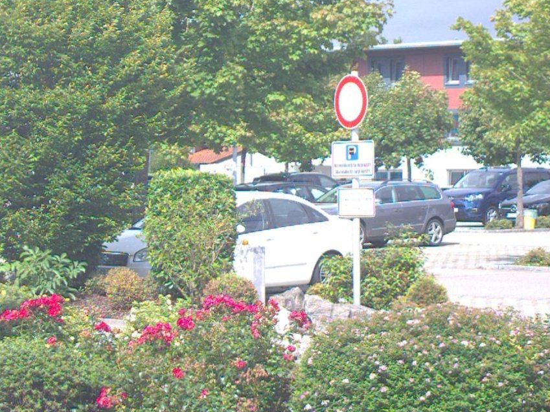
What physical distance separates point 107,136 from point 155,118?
650 mm

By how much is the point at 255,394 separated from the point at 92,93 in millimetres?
15705

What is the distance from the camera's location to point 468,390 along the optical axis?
10.2 metres

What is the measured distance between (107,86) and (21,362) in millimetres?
15015

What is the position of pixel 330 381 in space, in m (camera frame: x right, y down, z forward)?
(0.26, 0.84, 10.68)

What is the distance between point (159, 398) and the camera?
11770mm

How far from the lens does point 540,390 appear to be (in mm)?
10311

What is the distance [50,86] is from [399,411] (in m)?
16.7

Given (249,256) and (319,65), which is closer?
(249,256)

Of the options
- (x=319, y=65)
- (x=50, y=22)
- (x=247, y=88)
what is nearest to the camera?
(x=50, y=22)

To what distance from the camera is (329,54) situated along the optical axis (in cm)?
3282

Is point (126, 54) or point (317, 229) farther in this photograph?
point (317, 229)

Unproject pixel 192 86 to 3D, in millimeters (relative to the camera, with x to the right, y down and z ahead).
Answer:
(-1031, -1471, 27627)

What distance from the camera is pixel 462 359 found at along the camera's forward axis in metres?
10.3

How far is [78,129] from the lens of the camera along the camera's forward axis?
26.2 meters

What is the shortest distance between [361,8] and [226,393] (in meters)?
20.9

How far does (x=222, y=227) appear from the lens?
2510cm

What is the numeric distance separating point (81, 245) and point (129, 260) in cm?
184

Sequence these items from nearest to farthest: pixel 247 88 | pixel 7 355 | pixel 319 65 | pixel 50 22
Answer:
pixel 7 355, pixel 50 22, pixel 247 88, pixel 319 65

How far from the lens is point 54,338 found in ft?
39.2

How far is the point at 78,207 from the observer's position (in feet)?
86.8

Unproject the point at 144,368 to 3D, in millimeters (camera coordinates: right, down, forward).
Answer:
(-682, 851, 11618)

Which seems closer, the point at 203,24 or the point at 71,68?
the point at 71,68
